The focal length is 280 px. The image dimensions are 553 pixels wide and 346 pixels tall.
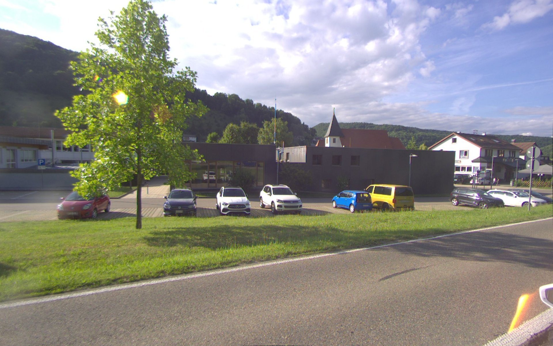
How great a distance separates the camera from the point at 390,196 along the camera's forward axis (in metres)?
19.9

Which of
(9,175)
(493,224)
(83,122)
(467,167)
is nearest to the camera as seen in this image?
(493,224)

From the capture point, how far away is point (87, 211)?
48.5 feet

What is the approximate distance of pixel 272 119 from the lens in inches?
2921

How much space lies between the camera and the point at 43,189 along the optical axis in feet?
86.9

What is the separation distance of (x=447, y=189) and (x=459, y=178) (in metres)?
19.3

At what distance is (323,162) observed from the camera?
33180 mm

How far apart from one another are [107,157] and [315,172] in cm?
2586

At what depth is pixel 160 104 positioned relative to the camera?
32.2 feet

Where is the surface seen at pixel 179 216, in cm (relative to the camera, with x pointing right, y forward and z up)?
(-542, 1543, -216)

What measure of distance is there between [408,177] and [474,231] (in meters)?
31.9

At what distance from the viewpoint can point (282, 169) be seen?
29.1 meters

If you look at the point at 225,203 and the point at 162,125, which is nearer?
the point at 162,125

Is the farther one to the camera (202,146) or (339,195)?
(202,146)

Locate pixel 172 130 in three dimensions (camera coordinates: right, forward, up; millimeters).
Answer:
(-4222, 11232, 1699)

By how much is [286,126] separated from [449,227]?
67.9 meters

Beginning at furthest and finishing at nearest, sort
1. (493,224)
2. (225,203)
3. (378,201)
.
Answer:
(378,201) → (225,203) → (493,224)

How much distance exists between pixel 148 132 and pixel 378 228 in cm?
729

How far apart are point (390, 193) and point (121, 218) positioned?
55.4 feet

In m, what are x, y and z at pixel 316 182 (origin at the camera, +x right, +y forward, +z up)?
(4.47, 33.14, -0.87)

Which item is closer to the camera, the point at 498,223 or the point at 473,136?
the point at 498,223

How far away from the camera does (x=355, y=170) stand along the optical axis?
34642mm

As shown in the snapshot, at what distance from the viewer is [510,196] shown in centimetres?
2607
